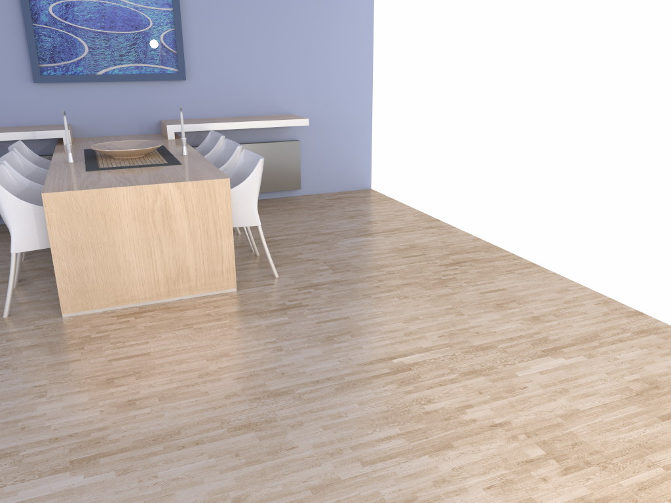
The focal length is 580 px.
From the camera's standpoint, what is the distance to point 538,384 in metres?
2.60

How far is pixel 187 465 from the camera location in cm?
209

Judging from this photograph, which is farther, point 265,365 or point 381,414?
point 265,365

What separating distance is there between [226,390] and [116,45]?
369 centimetres

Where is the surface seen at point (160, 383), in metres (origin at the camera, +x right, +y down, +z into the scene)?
(-0.79, 0.60, 2.62)

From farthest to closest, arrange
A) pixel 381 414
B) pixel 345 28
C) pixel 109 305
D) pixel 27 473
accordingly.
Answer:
pixel 345 28 → pixel 109 305 → pixel 381 414 → pixel 27 473

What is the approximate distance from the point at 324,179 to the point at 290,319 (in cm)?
316

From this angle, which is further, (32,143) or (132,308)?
(32,143)

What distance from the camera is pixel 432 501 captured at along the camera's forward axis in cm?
192

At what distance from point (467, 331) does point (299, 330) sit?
898 mm

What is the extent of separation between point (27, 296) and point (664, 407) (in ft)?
11.5

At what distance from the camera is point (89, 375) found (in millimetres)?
2690

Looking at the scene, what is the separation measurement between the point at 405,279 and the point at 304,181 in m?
2.59

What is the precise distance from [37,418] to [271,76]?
410 cm

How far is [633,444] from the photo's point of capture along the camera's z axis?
2196 millimetres

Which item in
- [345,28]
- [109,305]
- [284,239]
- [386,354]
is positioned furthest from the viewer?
[345,28]

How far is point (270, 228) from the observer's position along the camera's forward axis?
16.3 feet

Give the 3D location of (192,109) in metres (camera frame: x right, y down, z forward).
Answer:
(-1.35, -1.34, 5.47)

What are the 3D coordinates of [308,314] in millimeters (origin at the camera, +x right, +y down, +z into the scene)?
(-155, 360, 3311)

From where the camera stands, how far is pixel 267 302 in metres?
3.48

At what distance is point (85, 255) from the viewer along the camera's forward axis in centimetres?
324

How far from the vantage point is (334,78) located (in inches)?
233

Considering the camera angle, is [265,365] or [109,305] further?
[109,305]
